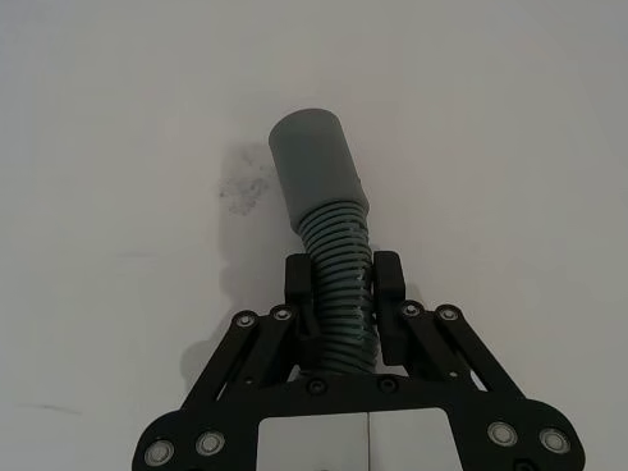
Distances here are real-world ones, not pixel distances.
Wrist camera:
If I drew a straight line from pixel 582,193 to pixel 409,231, how long would it be?
It comes to 0.08 metres.
For this image, determine the depth of pixel 159,177.
Somewhere near 0.21 metres.
I'm wondering how far pixel 79,78 is from pixel 166,242.
Around 0.09 metres, point to point.
depth from camera for pixel 15,232
Roughly 0.20 metres.
